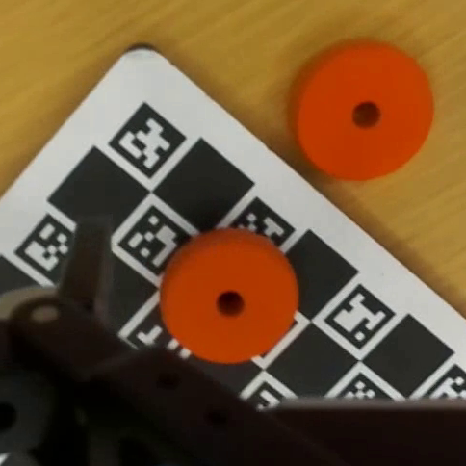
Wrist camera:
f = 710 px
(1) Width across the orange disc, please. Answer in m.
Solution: About 0.037 m across.
